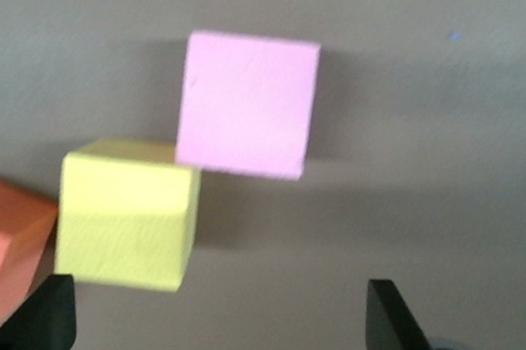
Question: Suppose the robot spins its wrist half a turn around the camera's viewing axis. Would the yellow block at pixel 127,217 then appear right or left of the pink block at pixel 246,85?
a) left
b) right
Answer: b

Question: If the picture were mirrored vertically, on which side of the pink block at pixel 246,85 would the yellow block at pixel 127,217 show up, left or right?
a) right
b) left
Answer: b

